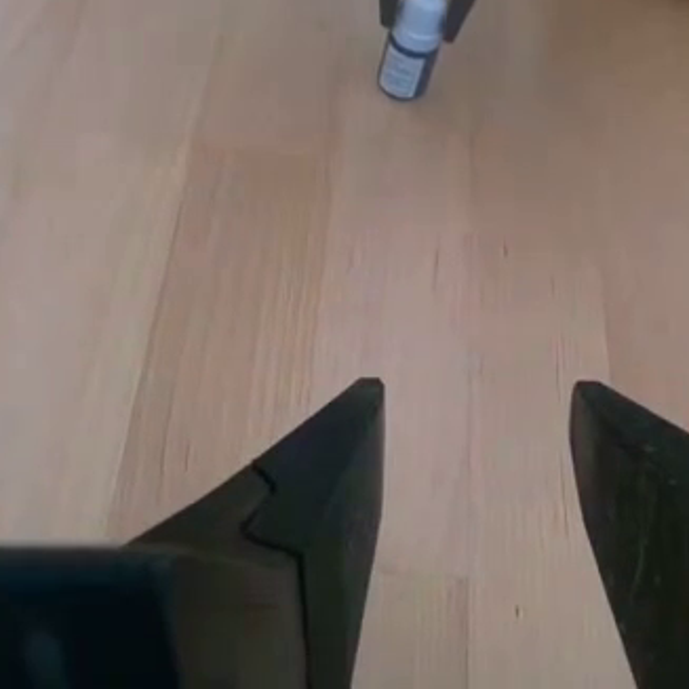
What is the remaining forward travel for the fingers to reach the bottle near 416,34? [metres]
0.148

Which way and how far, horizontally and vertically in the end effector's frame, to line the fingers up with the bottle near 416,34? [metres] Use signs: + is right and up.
[-0.009, 0.061]

